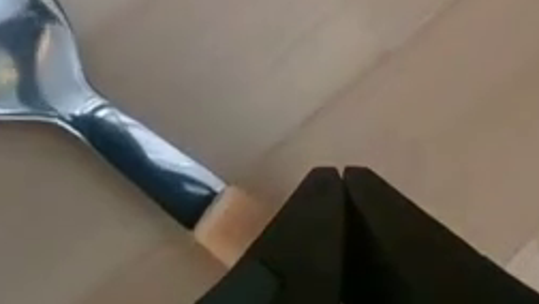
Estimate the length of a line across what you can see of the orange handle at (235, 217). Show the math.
True size: about 1.0 cm
Opposite edges: (207, 252), (254, 196)
Size in pixels = sqrt((254 - 207)^2 + (252 - 196)^2) = 73 px
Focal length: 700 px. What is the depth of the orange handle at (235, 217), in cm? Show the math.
Depth = focal length * true size / size in pixels = 700 * 1.0 / 73 = 9.6 cm
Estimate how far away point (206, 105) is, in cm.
10.1
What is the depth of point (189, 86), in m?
0.100
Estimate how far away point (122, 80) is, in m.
0.097
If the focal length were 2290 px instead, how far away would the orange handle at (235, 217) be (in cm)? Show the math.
Depth = focal length * true size / size in pixels = 2290 * 1.0 / 73 = 31.4 cm
